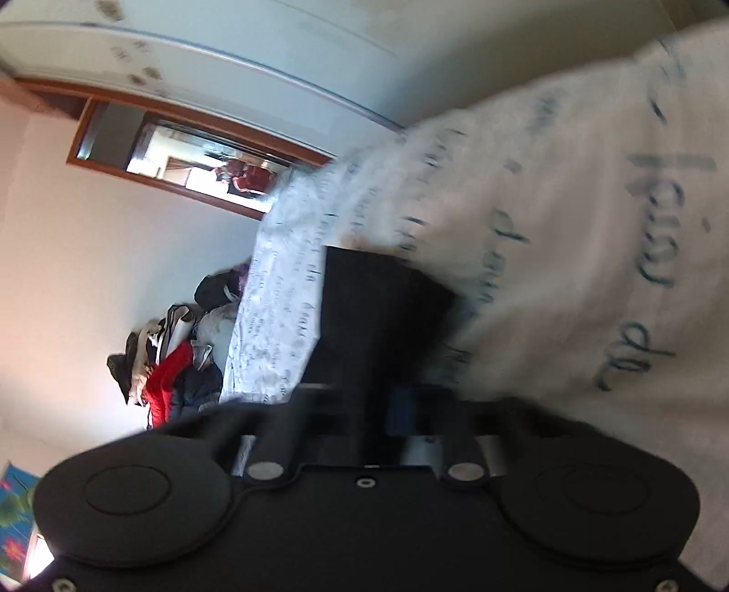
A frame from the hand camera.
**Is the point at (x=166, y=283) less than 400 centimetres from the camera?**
Yes.

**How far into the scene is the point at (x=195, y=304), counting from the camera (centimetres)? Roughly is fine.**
246 centimetres.

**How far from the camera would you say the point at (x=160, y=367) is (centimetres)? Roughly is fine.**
192 centimetres.

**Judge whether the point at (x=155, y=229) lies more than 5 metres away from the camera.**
No.

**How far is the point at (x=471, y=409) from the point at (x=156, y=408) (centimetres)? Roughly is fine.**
230 centimetres.

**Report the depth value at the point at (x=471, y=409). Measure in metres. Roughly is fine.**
0.08 metres.

